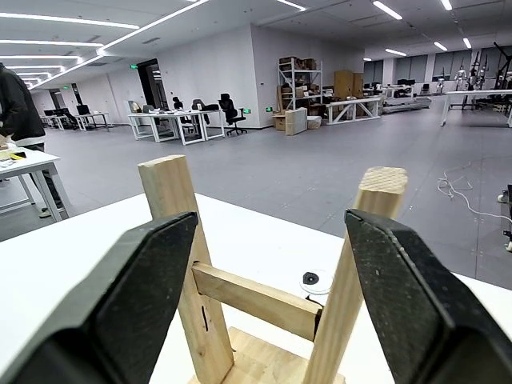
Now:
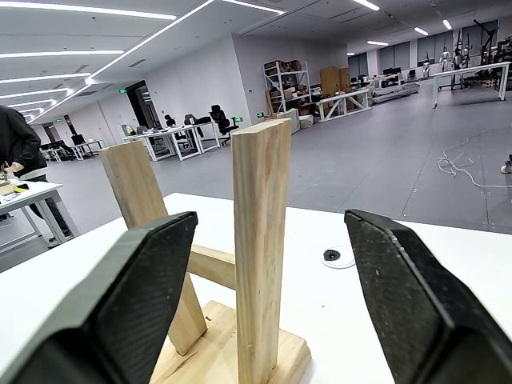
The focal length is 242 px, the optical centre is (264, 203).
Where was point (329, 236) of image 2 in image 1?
[313, 257]
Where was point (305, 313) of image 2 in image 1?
[275, 336]
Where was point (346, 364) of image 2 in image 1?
out of view
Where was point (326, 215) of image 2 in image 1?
[313, 234]
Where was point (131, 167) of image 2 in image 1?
moved
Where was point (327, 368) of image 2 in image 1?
out of view
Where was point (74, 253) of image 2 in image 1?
[62, 236]
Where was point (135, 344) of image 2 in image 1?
on the gripper
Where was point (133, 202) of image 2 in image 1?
moved
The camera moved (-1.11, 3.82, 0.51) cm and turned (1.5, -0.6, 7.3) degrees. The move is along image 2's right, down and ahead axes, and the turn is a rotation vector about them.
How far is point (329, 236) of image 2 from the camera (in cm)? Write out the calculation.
In image 1: (313, 257)
Lens distortion: small
With the camera's turn undone = (313, 257) rotated by (-1.5, 0.6, -7.3) degrees = (323, 257)
Shift in y = 257 - 236 = 21 px
Pixels from centre = 257 - 203 = 54 px
Depth = (focal length * move down - pixels from centre * move ahead) / shift = (242 * 3.82 - 54 * 0.51) / 21 = (924.44 - 27.54) / 21 = 896.9 / 21 = 42.7 cm
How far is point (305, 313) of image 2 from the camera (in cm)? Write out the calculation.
In image 1: (275, 336)
Lens distortion: small
With the camera's turn undone = (275, 336) rotated by (-1.5, 0.6, -7.3) degrees = (295, 342)
Shift in y = 342 - 313 = 29 px
Pixels from centre = 342 - 203 = 139 px
Depth = (focal length * move down - pixels from centre * move ahead) / shift = (242 * 3.82 - 139 * 0.51) / 29 = (924.44 - 70.89) / 29 = 853.55 / 29 = 29.4 cm
